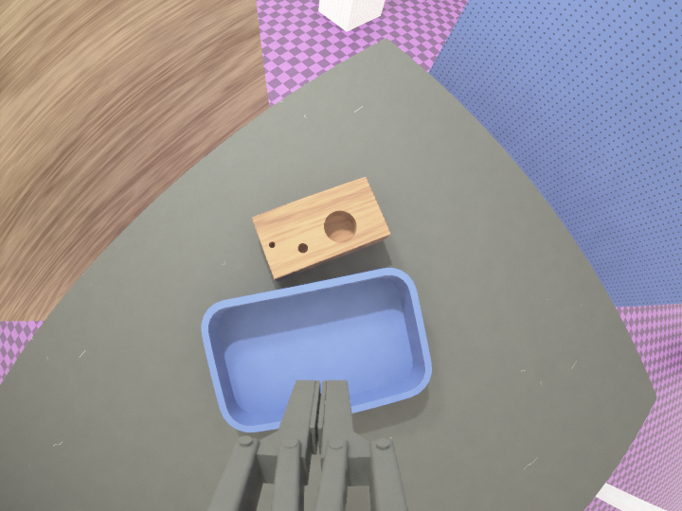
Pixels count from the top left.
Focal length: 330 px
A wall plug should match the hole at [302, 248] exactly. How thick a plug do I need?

0.8 cm

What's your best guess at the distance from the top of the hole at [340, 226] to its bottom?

1.5 cm

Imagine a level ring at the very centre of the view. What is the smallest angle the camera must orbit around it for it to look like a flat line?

79 deg

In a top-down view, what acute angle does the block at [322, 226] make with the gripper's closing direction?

21 deg

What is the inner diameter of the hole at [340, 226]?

2.7 cm

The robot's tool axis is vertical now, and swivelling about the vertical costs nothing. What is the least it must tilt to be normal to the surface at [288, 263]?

0 deg

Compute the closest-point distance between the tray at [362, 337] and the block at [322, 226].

0.9 cm

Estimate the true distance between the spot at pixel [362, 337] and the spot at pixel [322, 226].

10.0 cm

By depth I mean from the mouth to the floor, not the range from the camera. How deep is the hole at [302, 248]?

1.0 cm

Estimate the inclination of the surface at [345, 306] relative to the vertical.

90 deg

